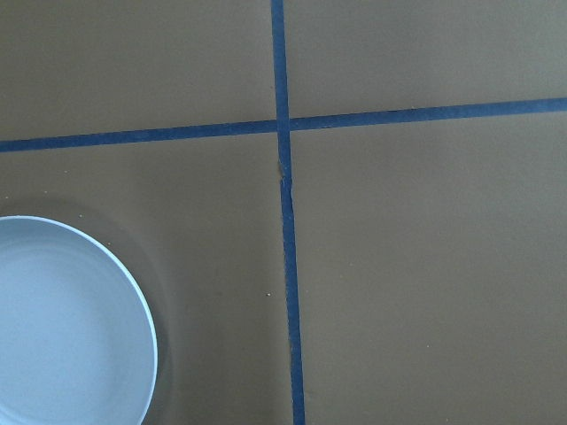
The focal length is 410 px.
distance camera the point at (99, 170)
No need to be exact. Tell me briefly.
Close to 36 centimeters.

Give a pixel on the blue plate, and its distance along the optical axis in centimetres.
(61, 327), 36 centimeters

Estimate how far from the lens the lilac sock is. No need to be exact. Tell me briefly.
I don't see the lilac sock anywhere in the frame.

